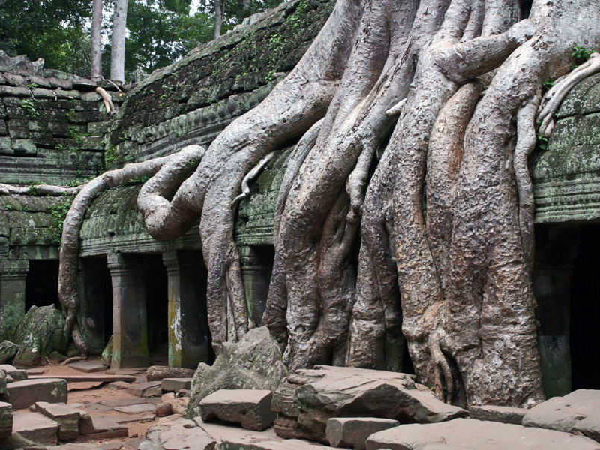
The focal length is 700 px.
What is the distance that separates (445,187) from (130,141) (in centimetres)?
738

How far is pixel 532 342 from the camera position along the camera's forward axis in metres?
4.15

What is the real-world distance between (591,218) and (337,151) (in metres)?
2.12

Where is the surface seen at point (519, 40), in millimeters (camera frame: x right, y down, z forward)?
(1446, -1214, 4643)

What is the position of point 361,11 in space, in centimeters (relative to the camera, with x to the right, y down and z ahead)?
(56, -194, 638)

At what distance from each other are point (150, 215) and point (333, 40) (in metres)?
2.86

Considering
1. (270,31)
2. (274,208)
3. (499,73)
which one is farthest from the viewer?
(270,31)

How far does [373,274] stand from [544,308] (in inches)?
47.2

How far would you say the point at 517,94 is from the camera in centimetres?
438

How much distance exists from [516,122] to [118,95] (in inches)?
376

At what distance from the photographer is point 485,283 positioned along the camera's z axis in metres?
4.29

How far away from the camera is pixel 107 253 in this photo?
950 centimetres

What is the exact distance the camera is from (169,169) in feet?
26.6

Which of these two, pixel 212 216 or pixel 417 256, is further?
pixel 212 216

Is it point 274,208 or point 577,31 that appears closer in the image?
point 577,31

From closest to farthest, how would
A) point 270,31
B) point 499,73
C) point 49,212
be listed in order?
point 499,73
point 270,31
point 49,212

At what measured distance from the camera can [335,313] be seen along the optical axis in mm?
5474

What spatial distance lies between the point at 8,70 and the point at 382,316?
9.49m

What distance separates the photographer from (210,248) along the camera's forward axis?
6888 mm

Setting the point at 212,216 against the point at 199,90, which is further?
the point at 199,90

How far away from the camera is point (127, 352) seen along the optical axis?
9.24 meters

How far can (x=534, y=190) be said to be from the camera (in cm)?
425

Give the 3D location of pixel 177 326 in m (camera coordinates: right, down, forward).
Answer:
(-1.42, 1.17, 8.07)
